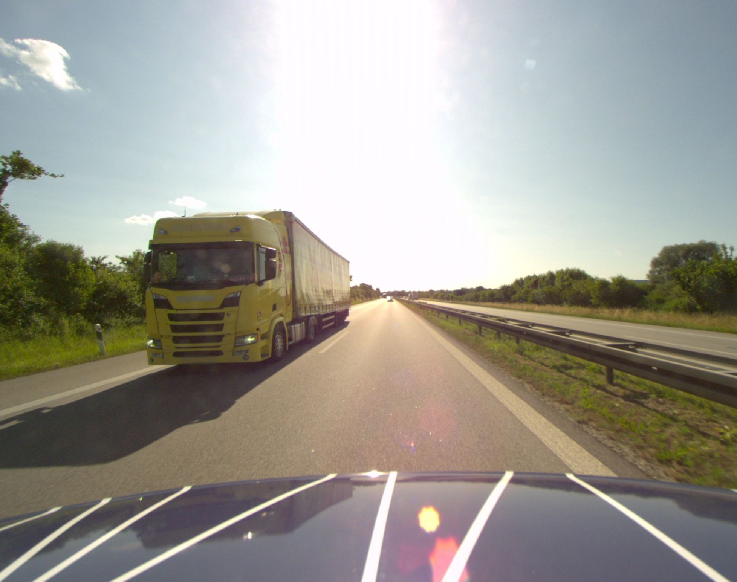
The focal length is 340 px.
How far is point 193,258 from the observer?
9.18 m

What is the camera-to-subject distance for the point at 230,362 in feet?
24.3

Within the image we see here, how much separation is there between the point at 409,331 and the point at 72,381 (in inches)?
454

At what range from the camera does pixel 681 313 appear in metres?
26.6

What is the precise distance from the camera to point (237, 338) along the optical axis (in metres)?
7.42

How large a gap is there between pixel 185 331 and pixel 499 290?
2990 inches

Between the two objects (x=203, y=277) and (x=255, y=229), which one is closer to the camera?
(x=255, y=229)

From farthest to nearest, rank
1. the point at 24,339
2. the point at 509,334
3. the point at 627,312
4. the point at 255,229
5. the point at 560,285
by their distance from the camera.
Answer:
the point at 560,285
the point at 627,312
the point at 24,339
the point at 509,334
the point at 255,229

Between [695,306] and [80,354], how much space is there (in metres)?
38.6

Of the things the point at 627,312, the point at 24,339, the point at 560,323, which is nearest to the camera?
the point at 24,339

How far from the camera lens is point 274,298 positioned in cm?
855

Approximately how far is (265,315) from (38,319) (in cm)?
1045

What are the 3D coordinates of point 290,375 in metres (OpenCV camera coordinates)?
(-1.69, 1.85, 7.65)

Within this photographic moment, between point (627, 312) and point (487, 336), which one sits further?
point (627, 312)

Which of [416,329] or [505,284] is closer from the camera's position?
[416,329]

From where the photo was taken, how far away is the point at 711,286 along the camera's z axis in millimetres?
23903

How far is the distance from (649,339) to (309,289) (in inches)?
512

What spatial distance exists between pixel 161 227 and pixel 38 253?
562 inches

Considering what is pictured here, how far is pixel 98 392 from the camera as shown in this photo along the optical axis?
22.7 feet

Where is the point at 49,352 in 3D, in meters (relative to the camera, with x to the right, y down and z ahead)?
(-10.17, 1.97, 11.76)

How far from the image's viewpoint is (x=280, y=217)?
958 cm

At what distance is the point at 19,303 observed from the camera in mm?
12485

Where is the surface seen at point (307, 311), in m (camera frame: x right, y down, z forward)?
(-1.98, 0.70, 11.51)
